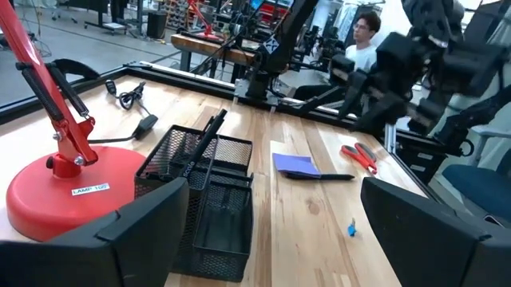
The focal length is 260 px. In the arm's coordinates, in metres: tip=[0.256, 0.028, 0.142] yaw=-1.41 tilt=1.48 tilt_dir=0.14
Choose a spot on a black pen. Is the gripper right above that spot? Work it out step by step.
Black pen: pixel (321, 177)
Where the gripper would land: below the picture
Gap right in the picture ≈ 0.141 m
Gap up in the picture ≈ 0.300 m
Picture right, in the arm's axes = (cos(yaw), sin(yaw)) = (cos(-1.41), sin(-1.41)) = (0.160, -0.987)
Picture up, in the arm's axes = (-sin(yaw), cos(yaw)) = (0.987, 0.160)
Move = gap right × picture right + gap up × picture up = 0.141 × (0.160, -0.987) + 0.300 × (0.987, 0.160) = (0.319, -0.091) m
Target = tip + move = (0.256, 0.028) + (0.319, -0.091) = (0.575, -0.063) m
Distance to move = √(0.319² + (-0.091)²) = 0.332 m
Lined up (within 0.02 m)? 0.332 ≥ 0.02, so no
